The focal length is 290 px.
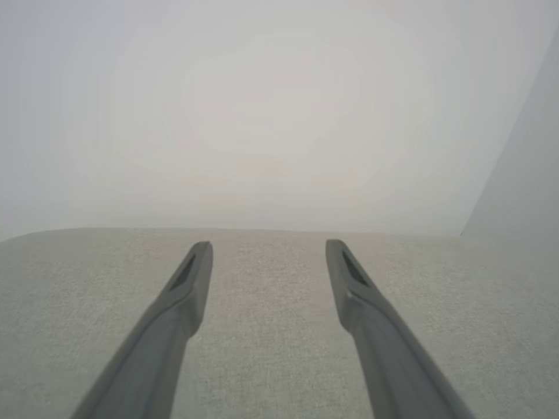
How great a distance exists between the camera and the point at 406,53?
1.719 ft

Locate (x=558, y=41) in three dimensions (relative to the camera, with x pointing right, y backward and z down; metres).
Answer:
(0.548, -0.536, -0.329)

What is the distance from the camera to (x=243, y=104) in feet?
1.734

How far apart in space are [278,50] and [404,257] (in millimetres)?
393

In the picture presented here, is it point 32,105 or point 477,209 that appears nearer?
point 32,105

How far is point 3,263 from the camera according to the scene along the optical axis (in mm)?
330

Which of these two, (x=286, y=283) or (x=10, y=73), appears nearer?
(x=286, y=283)

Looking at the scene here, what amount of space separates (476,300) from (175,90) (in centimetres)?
54.2

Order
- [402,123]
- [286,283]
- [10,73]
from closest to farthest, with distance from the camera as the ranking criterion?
[286,283] → [10,73] → [402,123]

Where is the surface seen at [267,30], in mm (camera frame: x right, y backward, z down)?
(-20, -465, -298)

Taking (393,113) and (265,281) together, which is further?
(393,113)

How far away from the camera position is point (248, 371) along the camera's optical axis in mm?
232

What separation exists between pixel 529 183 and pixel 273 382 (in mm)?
728

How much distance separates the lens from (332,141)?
1.932 ft

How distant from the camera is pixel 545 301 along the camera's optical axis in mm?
347

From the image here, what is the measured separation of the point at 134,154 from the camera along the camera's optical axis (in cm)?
54.1

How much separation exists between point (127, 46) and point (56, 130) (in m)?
0.206

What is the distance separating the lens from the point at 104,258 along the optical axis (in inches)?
13.69

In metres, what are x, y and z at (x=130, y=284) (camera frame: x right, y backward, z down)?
(-0.161, -0.306, 0.081)

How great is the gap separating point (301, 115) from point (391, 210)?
1.059 feet

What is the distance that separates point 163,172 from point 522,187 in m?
0.786

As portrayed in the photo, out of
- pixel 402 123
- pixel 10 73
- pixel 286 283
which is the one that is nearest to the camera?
pixel 286 283

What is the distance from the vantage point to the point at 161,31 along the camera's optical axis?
1.446ft
